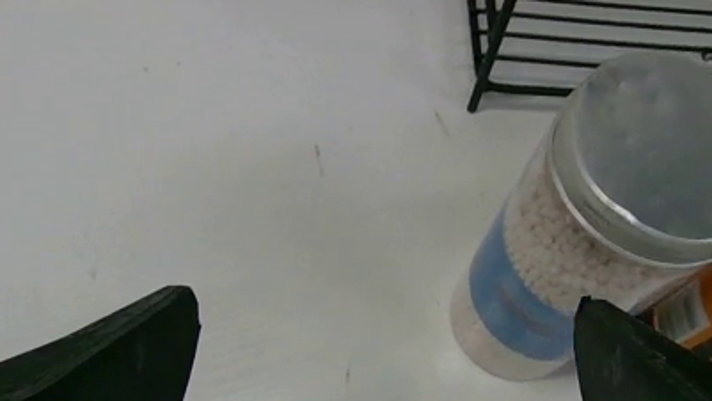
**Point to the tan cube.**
no tan cube visible

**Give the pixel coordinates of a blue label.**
(x=521, y=300)

